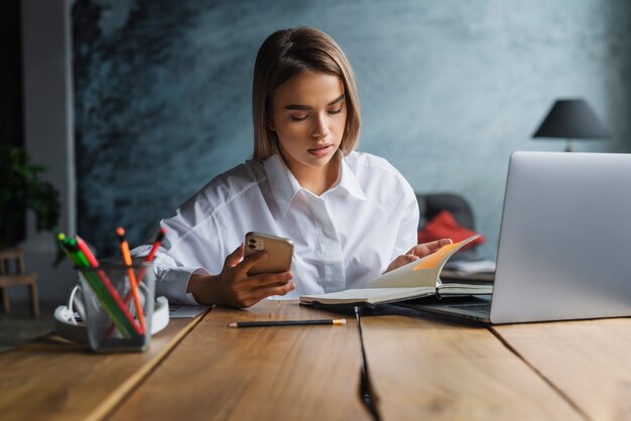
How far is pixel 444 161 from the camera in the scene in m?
5.16

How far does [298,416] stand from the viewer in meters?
0.71

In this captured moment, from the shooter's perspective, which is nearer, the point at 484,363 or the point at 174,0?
the point at 484,363

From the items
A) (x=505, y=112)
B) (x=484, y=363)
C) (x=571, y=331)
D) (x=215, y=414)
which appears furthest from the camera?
(x=505, y=112)

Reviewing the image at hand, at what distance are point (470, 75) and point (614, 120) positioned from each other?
1014mm

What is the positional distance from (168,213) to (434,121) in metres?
1.99

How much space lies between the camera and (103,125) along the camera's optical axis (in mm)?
5367

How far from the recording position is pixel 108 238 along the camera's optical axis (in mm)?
5398

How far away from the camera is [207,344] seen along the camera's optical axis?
3.39 feet

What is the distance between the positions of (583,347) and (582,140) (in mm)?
4355

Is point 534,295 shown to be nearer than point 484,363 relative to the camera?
No

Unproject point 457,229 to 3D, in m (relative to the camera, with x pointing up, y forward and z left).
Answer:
(-0.11, 4.30, -0.81)

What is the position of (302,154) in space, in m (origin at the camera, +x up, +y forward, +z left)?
(0.12, 1.63, 0.03)

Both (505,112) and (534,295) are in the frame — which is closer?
(534,295)

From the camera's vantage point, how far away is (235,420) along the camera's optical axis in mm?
696

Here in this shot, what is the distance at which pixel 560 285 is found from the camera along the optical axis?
113 cm

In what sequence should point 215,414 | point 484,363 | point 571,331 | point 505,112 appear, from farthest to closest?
1. point 505,112
2. point 571,331
3. point 484,363
4. point 215,414

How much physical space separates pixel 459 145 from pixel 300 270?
12.0 ft

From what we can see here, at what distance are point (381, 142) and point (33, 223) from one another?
2.62m

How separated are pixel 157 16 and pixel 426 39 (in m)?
1.91

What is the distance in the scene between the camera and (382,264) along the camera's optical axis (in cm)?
177

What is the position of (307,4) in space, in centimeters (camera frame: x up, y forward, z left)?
(146, 528, 5)

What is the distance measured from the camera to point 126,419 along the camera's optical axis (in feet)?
2.31
